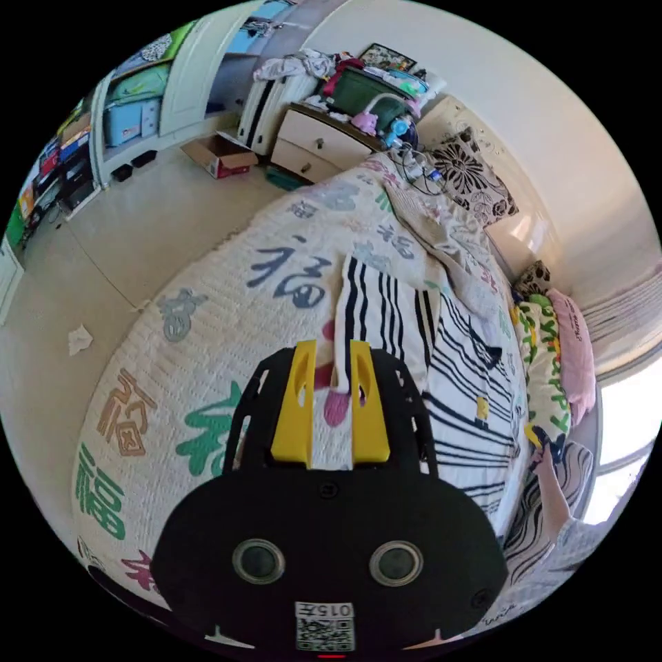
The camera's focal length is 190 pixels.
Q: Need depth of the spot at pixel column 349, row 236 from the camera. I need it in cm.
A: Estimated at 32.6 centimeters.
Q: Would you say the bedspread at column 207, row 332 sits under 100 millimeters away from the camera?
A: no
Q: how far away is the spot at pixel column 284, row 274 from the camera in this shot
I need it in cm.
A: I'd estimate 24.3 centimeters.
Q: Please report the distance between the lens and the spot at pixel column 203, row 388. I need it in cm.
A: It's roughly 16.1 centimeters from the lens.
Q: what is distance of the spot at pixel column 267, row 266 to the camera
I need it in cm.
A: Somewhere near 23.7 centimeters.
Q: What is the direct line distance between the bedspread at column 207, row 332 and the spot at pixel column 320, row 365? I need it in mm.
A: It comes to 132 millimeters.
